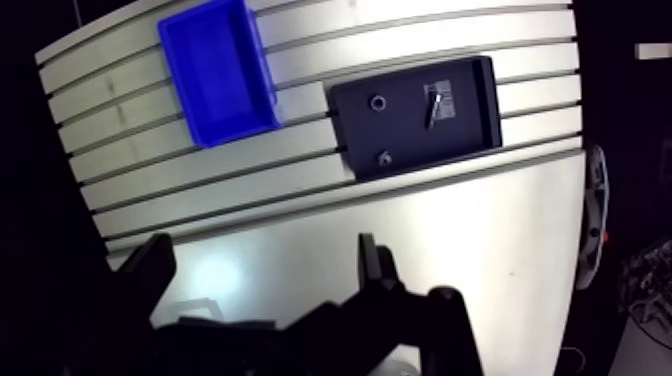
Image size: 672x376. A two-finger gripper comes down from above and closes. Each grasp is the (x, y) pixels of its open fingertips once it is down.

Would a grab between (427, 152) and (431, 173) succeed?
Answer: Yes

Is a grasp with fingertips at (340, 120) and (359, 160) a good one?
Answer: No

